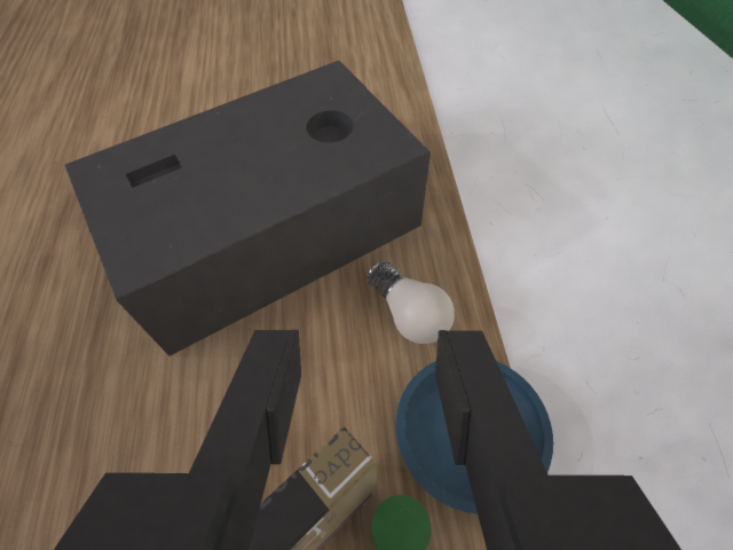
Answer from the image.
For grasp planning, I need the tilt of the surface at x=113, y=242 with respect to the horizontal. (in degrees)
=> 0
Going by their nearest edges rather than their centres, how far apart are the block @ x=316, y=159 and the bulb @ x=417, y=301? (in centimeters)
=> 1.7
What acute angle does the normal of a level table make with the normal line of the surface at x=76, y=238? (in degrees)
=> 0
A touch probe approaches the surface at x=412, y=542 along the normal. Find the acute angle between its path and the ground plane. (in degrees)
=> 90
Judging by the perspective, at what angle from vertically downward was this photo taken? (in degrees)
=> 32
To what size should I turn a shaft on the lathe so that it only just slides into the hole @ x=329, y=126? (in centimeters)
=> 2.2
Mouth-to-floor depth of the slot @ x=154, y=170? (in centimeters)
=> 0.6
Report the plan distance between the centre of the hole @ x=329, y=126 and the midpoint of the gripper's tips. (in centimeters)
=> 12.4
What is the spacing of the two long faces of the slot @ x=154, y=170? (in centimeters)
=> 1.0
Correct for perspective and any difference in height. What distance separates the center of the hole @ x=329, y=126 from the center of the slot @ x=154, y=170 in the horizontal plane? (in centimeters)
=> 7.9
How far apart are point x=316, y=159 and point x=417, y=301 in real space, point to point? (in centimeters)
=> 7.5
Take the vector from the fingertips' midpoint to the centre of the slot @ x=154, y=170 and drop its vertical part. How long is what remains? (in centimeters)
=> 13.3
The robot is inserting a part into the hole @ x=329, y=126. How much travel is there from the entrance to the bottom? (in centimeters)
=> 0.9
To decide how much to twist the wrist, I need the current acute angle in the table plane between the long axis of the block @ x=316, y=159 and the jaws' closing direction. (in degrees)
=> 32
